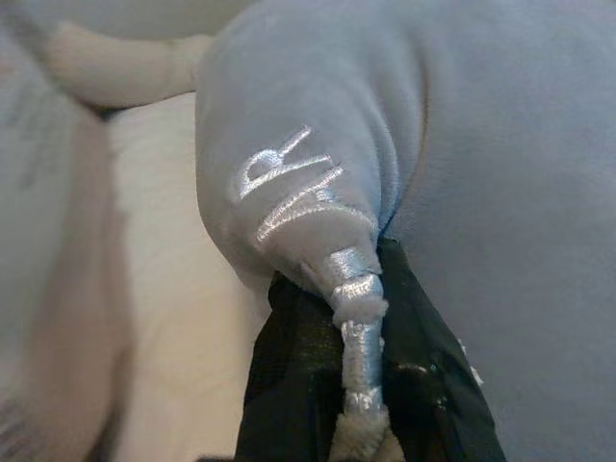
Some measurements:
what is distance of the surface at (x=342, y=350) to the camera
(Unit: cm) 6.0
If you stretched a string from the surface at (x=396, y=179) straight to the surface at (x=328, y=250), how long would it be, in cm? 4.4
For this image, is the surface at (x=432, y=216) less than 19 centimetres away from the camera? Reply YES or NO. YES.
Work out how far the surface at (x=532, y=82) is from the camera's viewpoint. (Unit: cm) 11.6
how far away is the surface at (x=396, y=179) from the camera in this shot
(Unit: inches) 4.0
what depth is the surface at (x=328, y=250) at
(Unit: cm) 6.4
